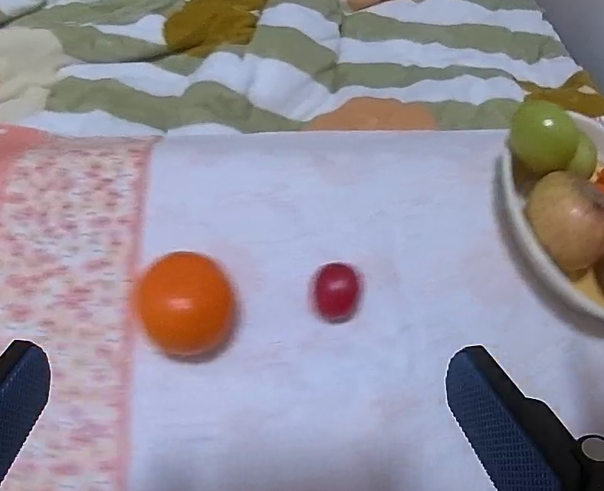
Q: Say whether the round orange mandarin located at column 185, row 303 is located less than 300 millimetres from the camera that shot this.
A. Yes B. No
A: A
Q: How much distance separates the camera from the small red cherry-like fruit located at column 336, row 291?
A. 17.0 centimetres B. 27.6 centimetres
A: B
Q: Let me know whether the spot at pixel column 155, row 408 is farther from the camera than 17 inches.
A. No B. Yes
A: A
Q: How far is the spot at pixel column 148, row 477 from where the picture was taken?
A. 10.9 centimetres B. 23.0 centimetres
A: B
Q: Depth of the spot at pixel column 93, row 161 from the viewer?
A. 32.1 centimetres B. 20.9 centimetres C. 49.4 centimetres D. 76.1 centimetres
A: A
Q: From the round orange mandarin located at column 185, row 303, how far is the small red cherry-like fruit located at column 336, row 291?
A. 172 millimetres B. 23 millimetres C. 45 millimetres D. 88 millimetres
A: D
